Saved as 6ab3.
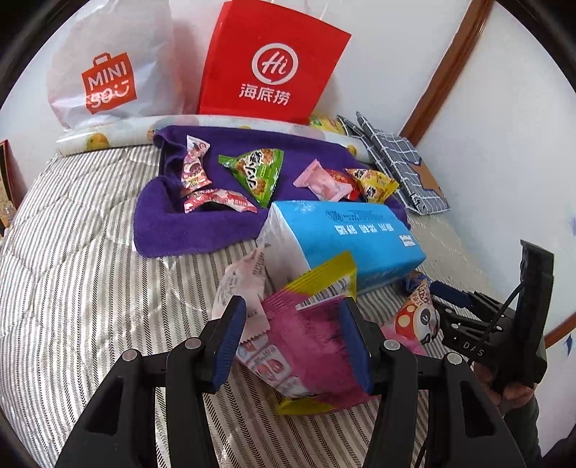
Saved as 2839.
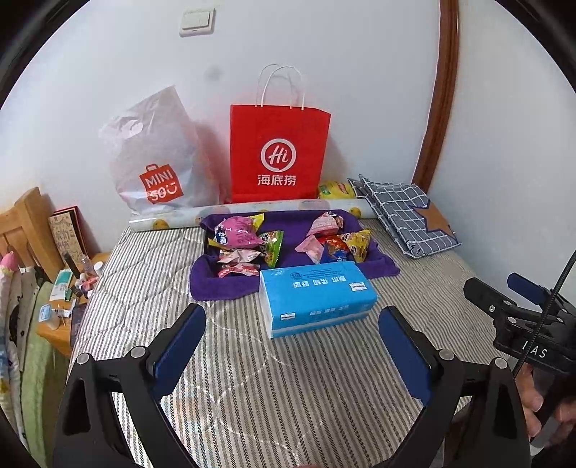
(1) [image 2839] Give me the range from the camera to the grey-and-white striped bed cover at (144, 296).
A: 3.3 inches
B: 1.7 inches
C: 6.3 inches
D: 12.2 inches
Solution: D
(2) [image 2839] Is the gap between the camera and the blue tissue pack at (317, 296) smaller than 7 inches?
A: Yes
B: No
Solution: B
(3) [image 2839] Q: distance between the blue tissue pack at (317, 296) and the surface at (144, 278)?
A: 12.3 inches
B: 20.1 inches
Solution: A
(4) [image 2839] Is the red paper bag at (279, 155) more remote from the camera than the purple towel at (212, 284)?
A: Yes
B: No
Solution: A
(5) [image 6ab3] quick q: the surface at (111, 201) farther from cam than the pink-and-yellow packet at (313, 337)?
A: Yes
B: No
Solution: A
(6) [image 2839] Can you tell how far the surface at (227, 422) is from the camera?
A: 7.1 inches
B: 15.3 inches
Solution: A
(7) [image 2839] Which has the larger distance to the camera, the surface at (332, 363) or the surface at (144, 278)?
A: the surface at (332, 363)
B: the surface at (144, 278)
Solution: B
